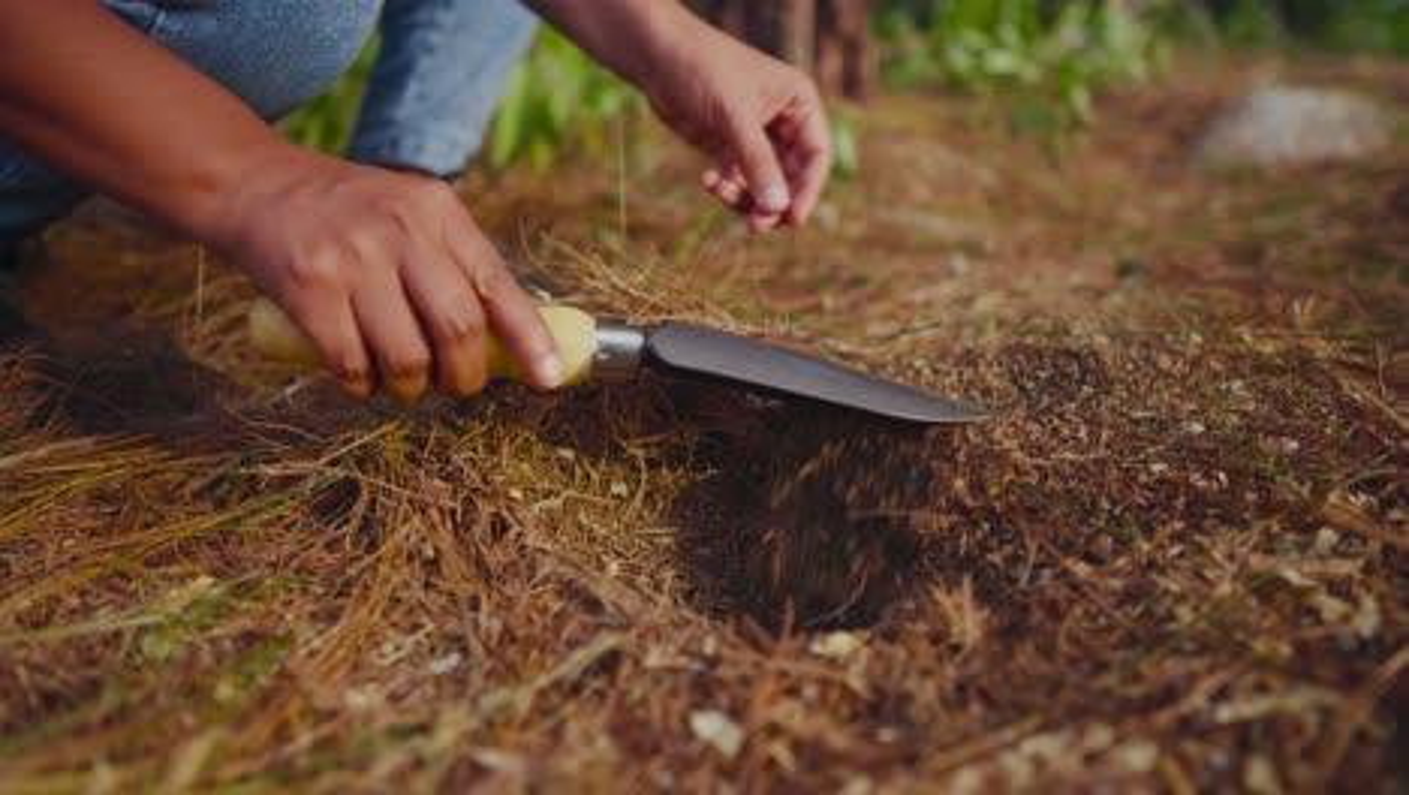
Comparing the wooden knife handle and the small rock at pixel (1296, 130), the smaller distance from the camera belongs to the wooden knife handle.
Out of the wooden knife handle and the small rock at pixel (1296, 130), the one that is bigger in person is the small rock.
